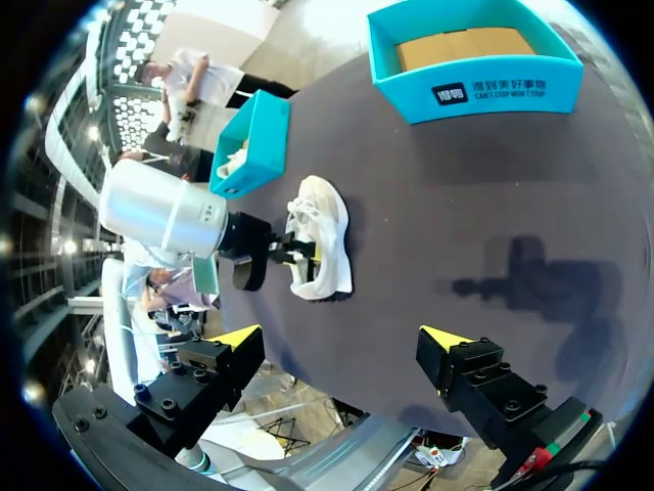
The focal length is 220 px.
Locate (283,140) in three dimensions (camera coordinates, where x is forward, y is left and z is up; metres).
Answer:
(0.620, 0.189, 0.362)

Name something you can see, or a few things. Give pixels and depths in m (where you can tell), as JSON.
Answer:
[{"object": "shoe", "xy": [325, 246], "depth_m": 0.411}, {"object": "box", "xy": [481, 83]}]

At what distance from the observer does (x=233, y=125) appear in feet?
2.33

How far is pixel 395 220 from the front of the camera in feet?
1.30

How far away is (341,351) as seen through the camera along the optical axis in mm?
475

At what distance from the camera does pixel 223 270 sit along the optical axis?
0.95 meters

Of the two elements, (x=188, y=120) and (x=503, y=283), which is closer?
(x=503, y=283)

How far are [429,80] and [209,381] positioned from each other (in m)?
0.40

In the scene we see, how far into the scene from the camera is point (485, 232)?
0.958ft

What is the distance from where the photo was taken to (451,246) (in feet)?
1.09

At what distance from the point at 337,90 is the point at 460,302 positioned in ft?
2.02

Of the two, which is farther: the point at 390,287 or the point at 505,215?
the point at 390,287

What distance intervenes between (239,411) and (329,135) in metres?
4.20

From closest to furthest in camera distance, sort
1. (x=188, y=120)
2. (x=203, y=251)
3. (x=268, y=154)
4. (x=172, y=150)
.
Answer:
(x=203, y=251)
(x=268, y=154)
(x=172, y=150)
(x=188, y=120)

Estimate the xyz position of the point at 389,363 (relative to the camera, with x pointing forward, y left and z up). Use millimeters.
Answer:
(395, -101, -232)

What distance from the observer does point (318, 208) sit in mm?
433

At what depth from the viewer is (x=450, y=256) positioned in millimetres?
332

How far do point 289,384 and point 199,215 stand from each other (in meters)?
2.12
